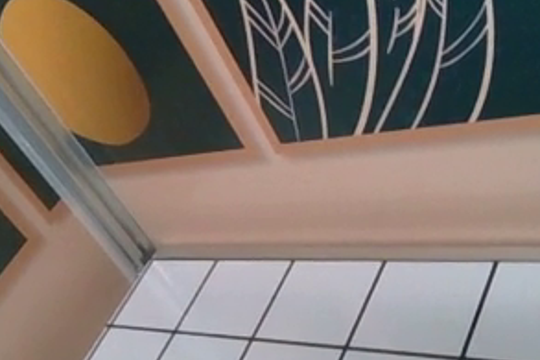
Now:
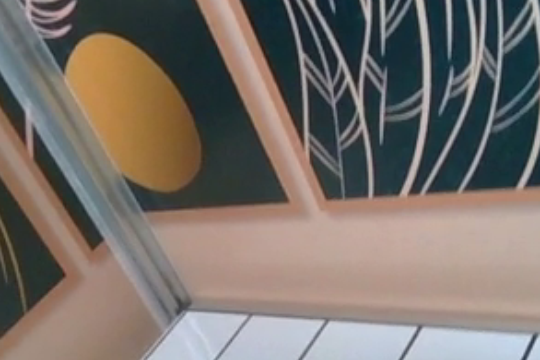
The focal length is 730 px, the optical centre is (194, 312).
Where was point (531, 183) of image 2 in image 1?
[483, 116]
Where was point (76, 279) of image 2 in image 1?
[38, 242]
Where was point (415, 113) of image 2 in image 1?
[363, 54]
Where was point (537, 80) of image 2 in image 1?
[483, 16]
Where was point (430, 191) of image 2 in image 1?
[384, 128]
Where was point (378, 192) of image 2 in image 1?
[333, 133]
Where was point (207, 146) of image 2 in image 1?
[155, 98]
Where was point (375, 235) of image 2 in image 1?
[332, 174]
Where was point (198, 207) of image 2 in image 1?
[152, 158]
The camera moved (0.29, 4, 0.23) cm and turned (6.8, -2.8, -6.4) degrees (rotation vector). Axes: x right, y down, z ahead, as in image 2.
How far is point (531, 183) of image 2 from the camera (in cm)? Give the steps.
Same point in image 1: (483, 116)
Lens distortion: small
Corrected for the turn = (483, 116) rotated by (-6.8, 2.8, 6.4) degrees = (534, 238)
Disparity in y = 238 − 183 = 55 px
Pixels from centre = 238 − 312 = -74 px
Depth = (focal length × move down − pixels from centre × move ahead) ÷ disparity = (730 × 4 − (-74) × 0.23) ÷ 55 = (2920 − (-17.02)) ÷ 55 = 2937.02 ÷ 55 = 53.4 cm
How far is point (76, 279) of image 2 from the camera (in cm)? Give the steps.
Same point in image 1: (38, 242)
Lens distortion: small
Corrected for the turn = (38, 242) rotated by (-6.8, 2.8, 6.4) degrees = (79, 314)
Disparity in y = 314 − 279 = 35 px
Pixels from centre = 314 − 312 = 2 px
Depth = (focal length × move down − pixels from centre × move ahead) ÷ disparity = (730 × 4 − 2 × 0.23) ÷ 35 = (2920 − 0.46) ÷ 35 = 2919.54 ÷ 35 = 83.4 cm
